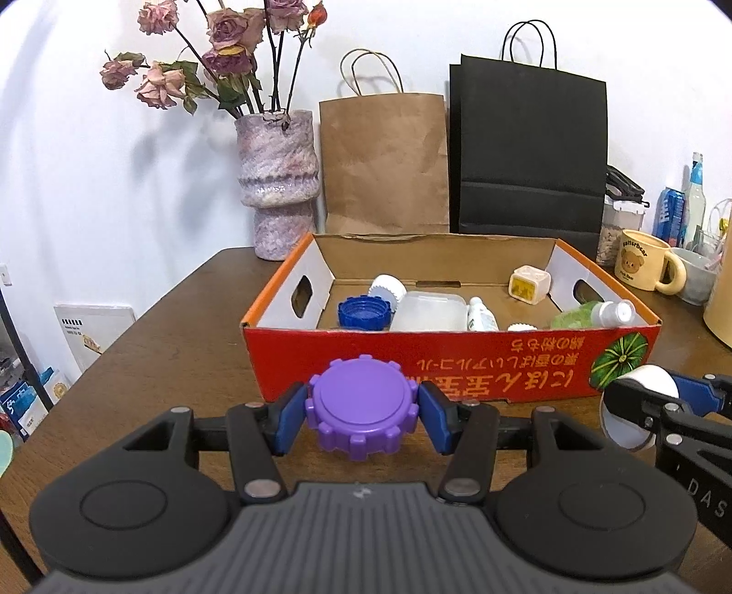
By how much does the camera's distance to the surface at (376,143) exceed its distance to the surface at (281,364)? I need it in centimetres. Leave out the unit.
26.7
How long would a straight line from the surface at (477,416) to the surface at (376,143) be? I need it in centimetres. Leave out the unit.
49.7
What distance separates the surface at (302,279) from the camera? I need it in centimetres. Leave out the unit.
35.0
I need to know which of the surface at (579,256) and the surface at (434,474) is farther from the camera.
surface at (579,256)
